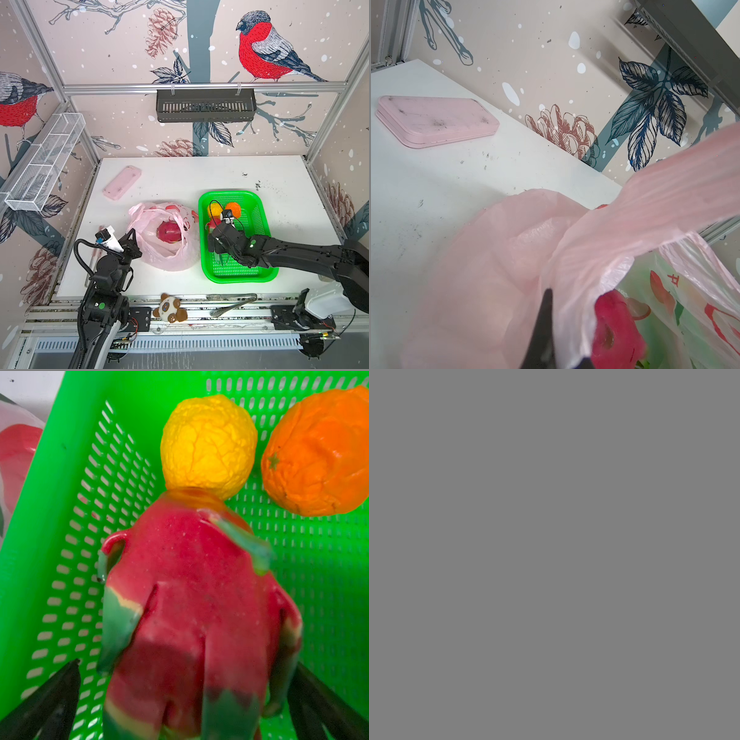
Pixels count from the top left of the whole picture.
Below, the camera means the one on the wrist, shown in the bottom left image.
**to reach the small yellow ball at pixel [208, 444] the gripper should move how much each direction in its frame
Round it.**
right 2 cm / up 9 cm / forward 8 cm

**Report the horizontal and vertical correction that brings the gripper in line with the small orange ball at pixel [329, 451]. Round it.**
right 8 cm / up 8 cm

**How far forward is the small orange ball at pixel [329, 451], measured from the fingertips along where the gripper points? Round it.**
approximately 6 cm

